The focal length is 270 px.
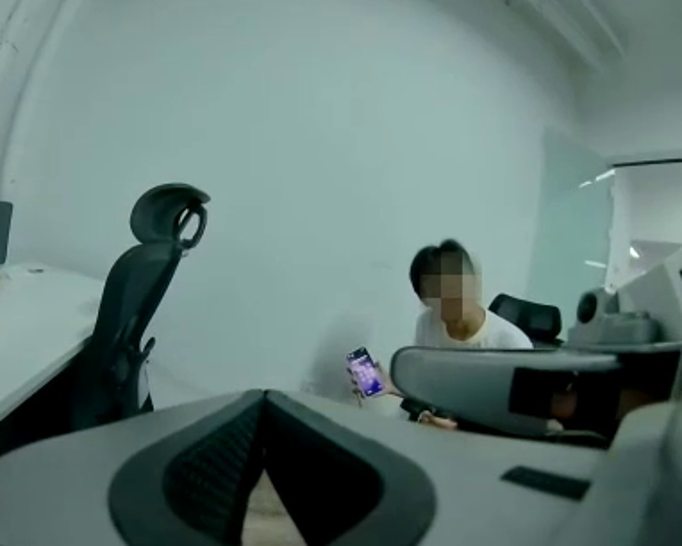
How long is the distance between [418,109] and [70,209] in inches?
70.06

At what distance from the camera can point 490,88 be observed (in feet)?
5.200

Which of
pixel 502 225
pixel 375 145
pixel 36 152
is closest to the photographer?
pixel 36 152

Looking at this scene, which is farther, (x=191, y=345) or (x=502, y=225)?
(x=502, y=225)

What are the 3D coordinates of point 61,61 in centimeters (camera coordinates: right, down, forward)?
(-110.0, -92.2, 54.8)

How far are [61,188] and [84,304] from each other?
60.7 centimetres

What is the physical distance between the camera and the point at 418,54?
1335 millimetres

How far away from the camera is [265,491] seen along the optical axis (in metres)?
0.979

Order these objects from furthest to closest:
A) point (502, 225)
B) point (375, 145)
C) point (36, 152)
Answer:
point (502, 225), point (375, 145), point (36, 152)

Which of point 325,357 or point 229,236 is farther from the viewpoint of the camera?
point 325,357

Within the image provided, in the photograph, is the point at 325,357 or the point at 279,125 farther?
the point at 325,357

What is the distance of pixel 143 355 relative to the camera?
60.7cm

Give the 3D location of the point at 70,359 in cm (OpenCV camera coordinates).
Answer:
(-53.6, 19.2, 36.3)

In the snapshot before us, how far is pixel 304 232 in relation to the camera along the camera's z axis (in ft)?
3.985

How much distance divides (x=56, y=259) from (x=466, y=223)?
2.119 meters

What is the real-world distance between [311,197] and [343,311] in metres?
0.574

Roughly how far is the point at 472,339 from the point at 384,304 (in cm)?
60.3

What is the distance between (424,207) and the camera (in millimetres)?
1463

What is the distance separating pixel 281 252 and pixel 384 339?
73.6 centimetres

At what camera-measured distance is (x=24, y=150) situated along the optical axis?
0.521m

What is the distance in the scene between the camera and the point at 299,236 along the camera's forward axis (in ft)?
3.959

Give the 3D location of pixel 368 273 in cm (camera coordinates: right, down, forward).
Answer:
(13.9, 0.5, 138.1)

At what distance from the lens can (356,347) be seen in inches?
55.69
